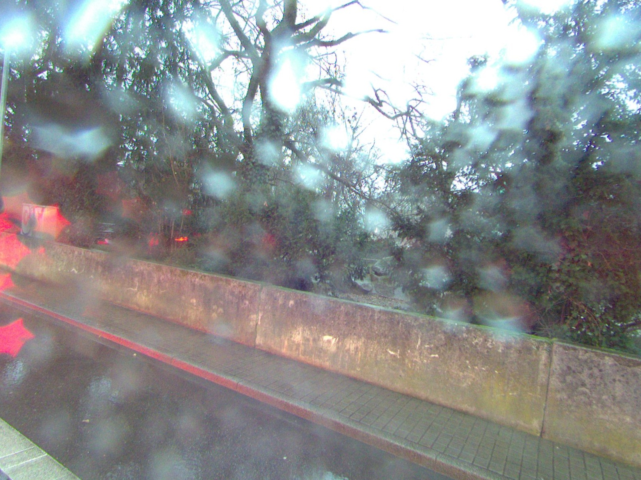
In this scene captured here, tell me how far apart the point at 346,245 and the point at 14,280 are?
7216 millimetres

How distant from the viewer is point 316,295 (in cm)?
643

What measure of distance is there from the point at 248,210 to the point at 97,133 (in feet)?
13.9

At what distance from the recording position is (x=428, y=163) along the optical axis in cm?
502

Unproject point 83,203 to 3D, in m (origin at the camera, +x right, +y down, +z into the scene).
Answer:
(-5.49, -0.82, 9.21)

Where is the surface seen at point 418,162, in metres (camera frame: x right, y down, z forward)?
(1.27, -0.97, 5.18)

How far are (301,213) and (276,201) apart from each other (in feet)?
1.49

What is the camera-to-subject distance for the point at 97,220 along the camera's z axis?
30.1 feet

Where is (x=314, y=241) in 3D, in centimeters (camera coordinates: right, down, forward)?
(-9, 2, 602)

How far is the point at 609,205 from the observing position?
490 centimetres

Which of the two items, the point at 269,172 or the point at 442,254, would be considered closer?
the point at 442,254

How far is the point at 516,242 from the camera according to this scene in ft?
18.0

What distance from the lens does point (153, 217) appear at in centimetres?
874

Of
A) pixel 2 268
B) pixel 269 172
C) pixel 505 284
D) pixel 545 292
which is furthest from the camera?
pixel 2 268

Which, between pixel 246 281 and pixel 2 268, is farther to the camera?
pixel 2 268

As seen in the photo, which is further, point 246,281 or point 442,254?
point 246,281

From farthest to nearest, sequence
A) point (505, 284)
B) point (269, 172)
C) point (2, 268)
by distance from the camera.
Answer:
1. point (2, 268)
2. point (269, 172)
3. point (505, 284)

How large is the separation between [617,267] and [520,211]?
5.32 feet

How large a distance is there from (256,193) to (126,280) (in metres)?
2.58

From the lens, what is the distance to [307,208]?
626 centimetres

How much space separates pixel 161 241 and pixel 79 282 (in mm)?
1689

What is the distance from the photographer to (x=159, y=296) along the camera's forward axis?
610 cm

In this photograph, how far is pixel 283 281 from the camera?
245 inches
